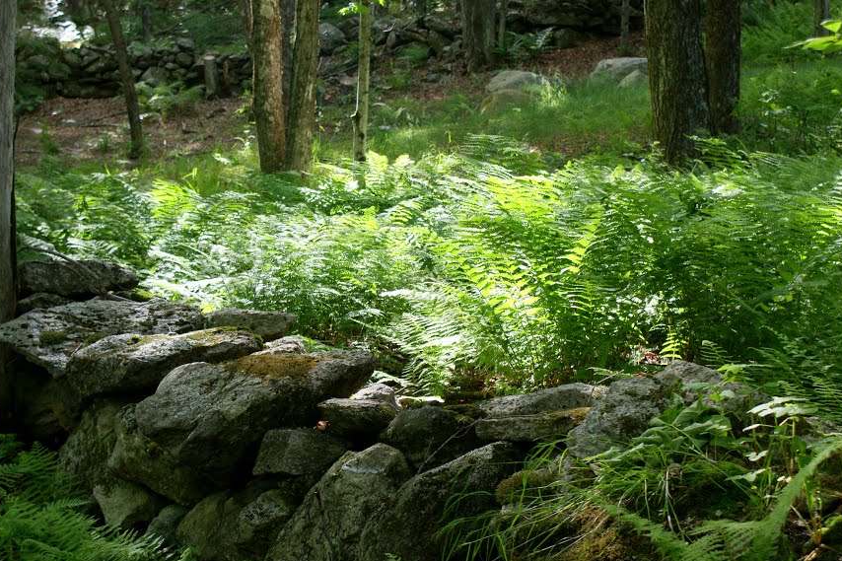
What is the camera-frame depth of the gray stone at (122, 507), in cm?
400.8
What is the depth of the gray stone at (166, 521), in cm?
378.1
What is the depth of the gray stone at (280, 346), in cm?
431.6
